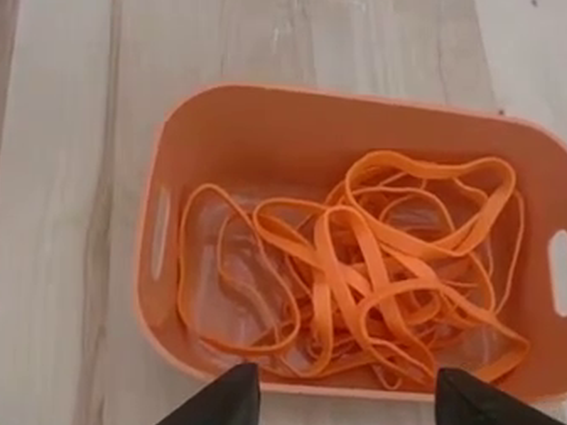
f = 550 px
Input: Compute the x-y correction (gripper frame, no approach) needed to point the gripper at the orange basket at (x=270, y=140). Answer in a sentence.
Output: It's 2.2 centimeters to the left and 3.7 centimeters up in the gripper's frame.
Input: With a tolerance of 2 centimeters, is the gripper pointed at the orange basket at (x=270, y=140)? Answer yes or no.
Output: no
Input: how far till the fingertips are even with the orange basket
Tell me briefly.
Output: 12.1 centimeters ahead.
